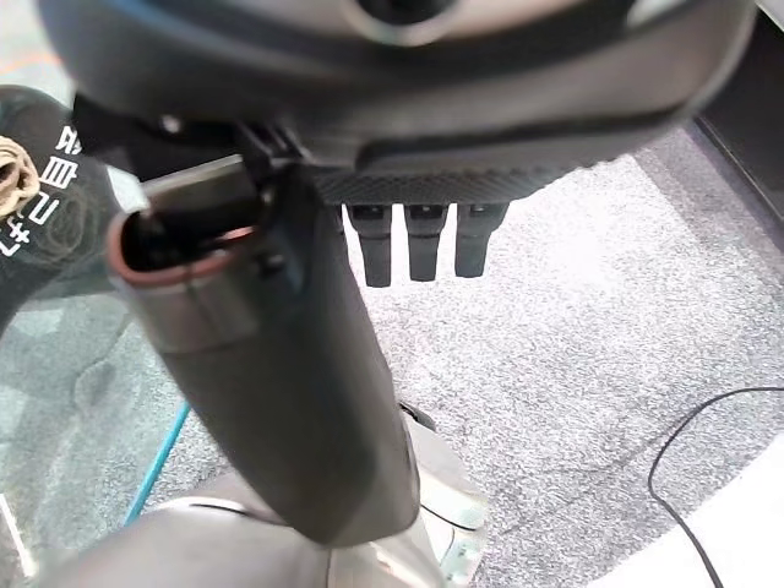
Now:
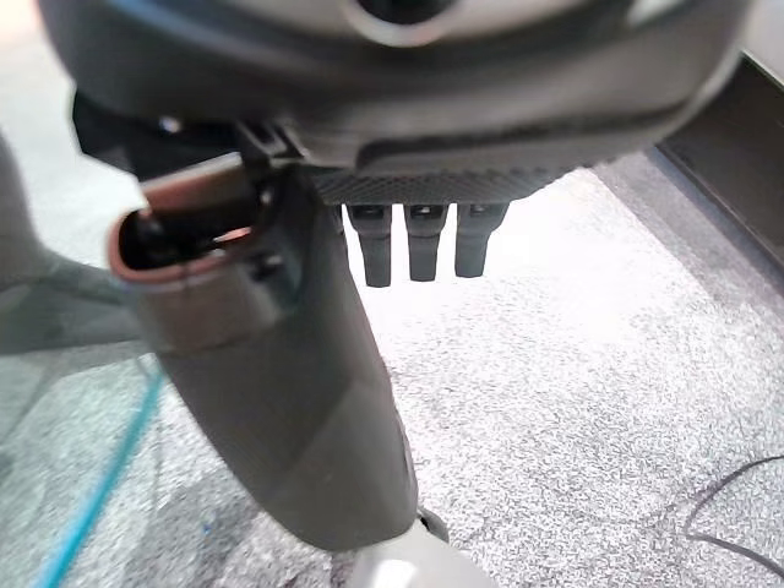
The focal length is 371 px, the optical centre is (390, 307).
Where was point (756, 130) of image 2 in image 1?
[761, 72]
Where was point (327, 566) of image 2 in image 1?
hidden
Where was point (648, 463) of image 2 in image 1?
[609, 384]
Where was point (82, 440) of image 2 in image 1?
hidden
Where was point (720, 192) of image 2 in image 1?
[727, 134]
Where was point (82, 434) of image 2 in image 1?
hidden
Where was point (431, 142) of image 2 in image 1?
on the gripper
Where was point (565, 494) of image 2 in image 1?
[532, 404]
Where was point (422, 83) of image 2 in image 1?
on the gripper
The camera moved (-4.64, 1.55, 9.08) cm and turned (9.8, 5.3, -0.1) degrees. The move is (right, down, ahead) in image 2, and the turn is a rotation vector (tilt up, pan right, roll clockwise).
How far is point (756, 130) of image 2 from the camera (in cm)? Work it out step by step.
Match in image 1: (761, 72)
Lens distortion: too large to triangulate
Depth by eye ~ 53.4 cm
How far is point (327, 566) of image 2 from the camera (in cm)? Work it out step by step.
Match in image 1: hidden, so can't triangulate
Depth by eye ~ 39.8 cm
